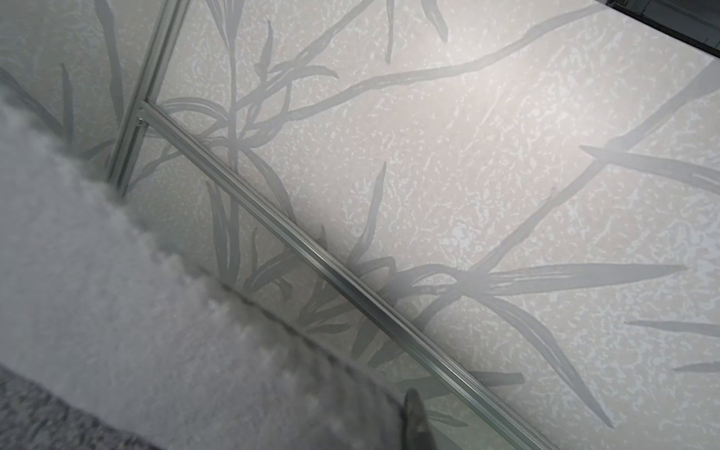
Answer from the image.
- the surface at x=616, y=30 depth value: 17.4in.
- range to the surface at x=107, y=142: 33.7in.
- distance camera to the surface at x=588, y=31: 18.0in.
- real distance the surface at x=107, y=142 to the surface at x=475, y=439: 37.9in.
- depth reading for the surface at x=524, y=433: 21.8in.
